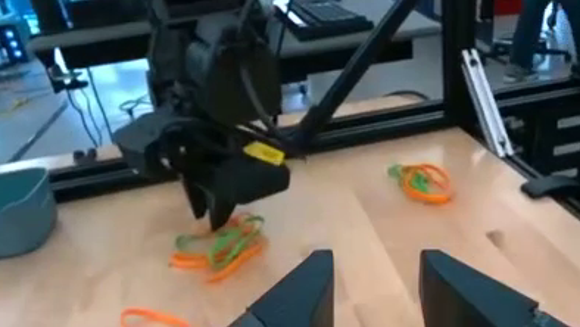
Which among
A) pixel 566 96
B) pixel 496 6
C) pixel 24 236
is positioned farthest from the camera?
pixel 496 6

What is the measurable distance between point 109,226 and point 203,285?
0.600ft

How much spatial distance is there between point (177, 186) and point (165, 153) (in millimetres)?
210

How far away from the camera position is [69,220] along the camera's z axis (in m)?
0.58

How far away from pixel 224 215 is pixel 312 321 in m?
0.42

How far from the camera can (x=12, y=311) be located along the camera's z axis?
43.8 centimetres

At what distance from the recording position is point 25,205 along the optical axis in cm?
51.0

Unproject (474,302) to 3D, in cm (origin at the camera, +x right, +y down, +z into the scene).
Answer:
(3.0, 2.3, 7.4)

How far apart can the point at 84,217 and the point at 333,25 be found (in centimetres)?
61.1

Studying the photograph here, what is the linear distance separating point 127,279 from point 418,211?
29.1 centimetres

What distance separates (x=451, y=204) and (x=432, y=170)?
67mm

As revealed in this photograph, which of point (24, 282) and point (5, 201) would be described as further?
point (5, 201)

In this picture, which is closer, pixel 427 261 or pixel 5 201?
pixel 427 261

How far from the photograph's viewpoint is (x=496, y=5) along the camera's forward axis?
12.435 feet

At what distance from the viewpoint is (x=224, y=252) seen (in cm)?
46.0

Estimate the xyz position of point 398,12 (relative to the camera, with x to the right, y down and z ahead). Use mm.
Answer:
(134, -185, 589)

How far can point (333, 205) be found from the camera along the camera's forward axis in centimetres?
51.7

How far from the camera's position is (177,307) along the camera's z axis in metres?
0.41

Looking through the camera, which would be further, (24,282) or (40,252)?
(40,252)

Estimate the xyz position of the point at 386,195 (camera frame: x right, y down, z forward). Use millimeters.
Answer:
(107, 35, 519)

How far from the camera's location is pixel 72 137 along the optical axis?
3.48 metres

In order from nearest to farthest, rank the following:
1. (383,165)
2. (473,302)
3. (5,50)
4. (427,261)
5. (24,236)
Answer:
(473,302), (427,261), (24,236), (383,165), (5,50)

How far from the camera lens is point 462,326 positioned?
7.9 centimetres
